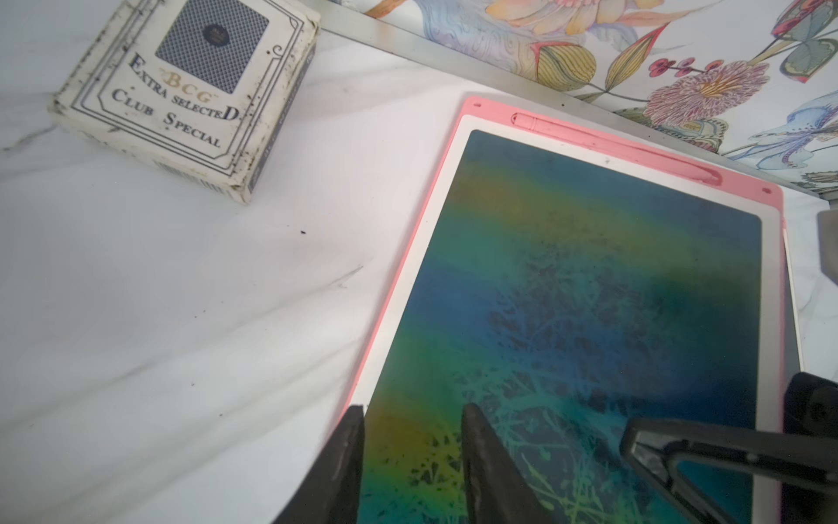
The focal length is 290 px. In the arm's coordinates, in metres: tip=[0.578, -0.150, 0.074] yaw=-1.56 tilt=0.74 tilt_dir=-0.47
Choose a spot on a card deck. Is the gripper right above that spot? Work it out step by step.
Card deck: pixel (182, 91)
Spot straight below the gripper: (376, 388)
Error right in the image ≈ -0.084 m
Error up in the image ≈ 0.114 m
Image right, in the arm's axes = (cos(yaw), sin(yaw)) = (cos(-1.56), sin(-1.56)) = (0.011, -1.000)
Image up, in the arm's axes = (-sin(yaw), cos(yaw)) = (1.000, 0.011)
Move = error right * image right + error up * image up = -0.084 * (0.011, -1.000) + 0.114 * (1.000, 0.011) = (0.113, 0.085) m
Target = tip + move = (0.578, -0.150) + (0.113, 0.085) = (0.691, -0.065) m
Length of the move = sqrt(0.113^2 + 0.085^2) = 0.141 m
Lined up (within 0.02 m)? 0.141 >= 0.02, so no
